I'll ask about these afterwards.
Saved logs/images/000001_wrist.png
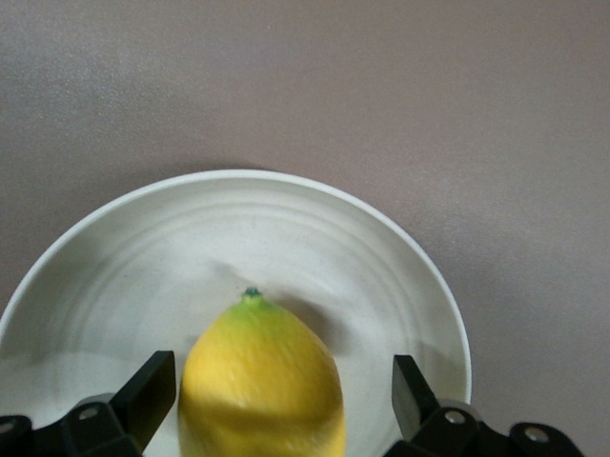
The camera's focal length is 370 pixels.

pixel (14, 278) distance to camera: 16 cm
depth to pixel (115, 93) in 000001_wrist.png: 15 cm
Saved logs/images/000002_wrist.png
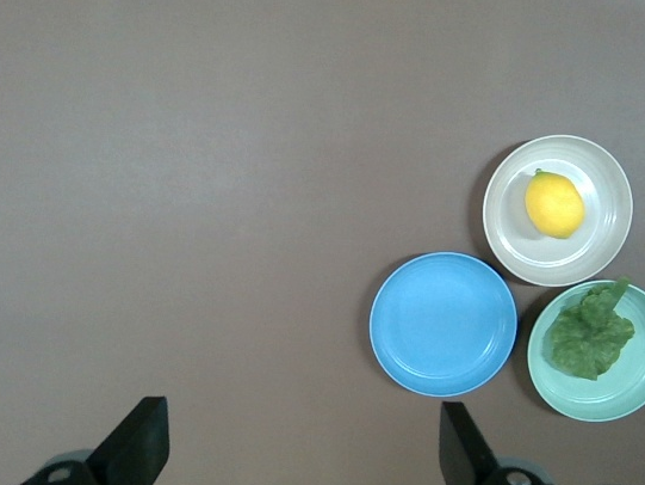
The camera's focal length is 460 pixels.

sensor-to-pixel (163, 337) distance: 65 cm
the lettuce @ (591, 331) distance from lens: 61 cm
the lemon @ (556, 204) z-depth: 56 cm
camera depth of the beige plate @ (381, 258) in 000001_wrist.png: 16 cm
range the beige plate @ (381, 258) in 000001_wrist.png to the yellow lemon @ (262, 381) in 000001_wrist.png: 7 cm
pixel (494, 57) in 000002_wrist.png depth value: 60 cm
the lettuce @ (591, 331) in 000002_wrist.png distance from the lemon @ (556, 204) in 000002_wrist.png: 19 cm
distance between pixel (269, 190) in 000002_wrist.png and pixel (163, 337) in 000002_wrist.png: 25 cm
